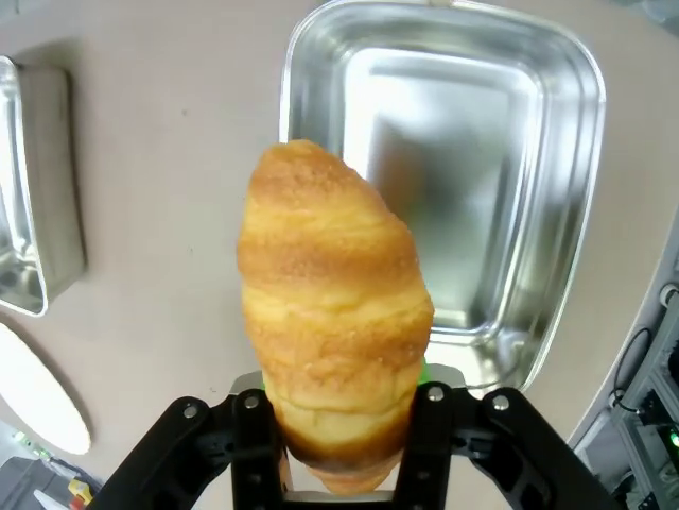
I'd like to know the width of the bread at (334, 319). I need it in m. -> About 0.048 m
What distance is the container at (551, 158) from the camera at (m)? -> About 0.166 m
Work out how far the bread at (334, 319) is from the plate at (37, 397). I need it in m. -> About 0.484 m
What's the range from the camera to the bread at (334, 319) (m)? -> About 0.090 m
